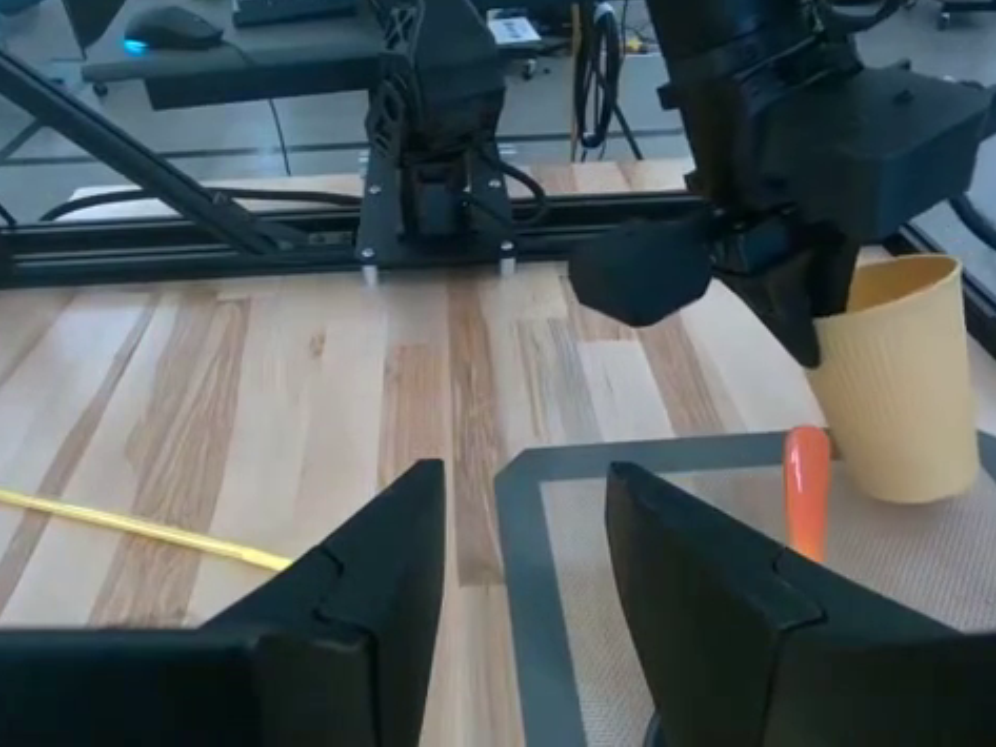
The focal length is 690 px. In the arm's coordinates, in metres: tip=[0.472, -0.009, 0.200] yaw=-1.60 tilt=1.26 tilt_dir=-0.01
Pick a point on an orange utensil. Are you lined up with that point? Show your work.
Orange utensil: at (807, 489)
Spot straight below the gripper: below the picture
Gap right in the picture ≈ 0.106 m
Gap up in the picture ≈ 0.088 m
Picture right, in the arm's axes = (cos(yaw), sin(yaw)) = (cos(-1.60), sin(-1.60)) = (-0.029, -1.000)
Picture up, in the arm's axes = (-sin(yaw), cos(yaw)) = (1.000, -0.029)
Move = gap right * picture right + gap up * picture up = 0.106 * (-0.029, -1.000) + 0.088 * (1.000, -0.029) = (0.085, -0.109) m
Target = tip + move = (0.472, -0.009) + (0.085, -0.109) = (0.557, -0.118) m
Length of the move = sqrt(0.085^2 + (-0.109)^2) = 0.138 m
Lined up (within 0.02 m)? 0.138 >= 0.02, so no
